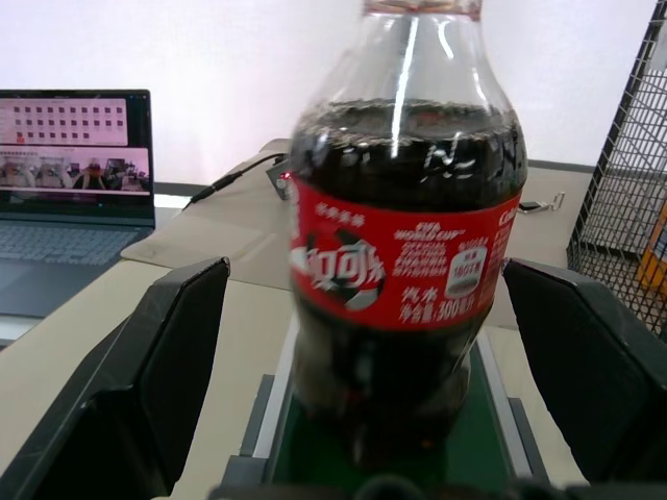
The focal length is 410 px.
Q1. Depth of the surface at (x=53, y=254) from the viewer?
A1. 60.2 centimetres

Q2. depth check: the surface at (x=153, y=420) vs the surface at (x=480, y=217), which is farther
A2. the surface at (x=480, y=217)

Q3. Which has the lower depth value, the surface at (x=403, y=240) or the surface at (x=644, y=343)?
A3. the surface at (x=644, y=343)

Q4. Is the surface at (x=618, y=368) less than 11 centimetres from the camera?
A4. yes

